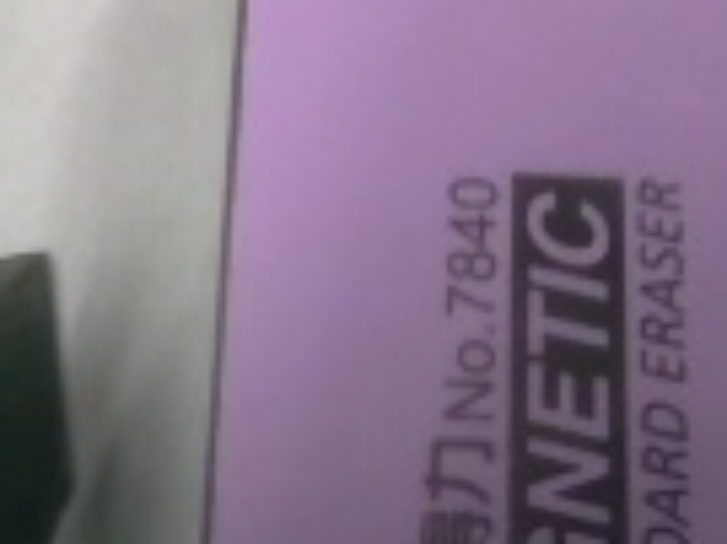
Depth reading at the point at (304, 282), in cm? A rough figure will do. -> 9 cm from the camera.
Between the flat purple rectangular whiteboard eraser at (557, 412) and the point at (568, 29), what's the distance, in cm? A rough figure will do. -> Approximately 3 cm.
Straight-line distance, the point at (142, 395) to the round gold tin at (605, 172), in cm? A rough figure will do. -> There isn't a round gold tin in this view.
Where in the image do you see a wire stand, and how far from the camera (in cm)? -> The camera can't see the wire stand from here.
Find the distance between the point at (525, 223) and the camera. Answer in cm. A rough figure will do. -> 9 cm or so.
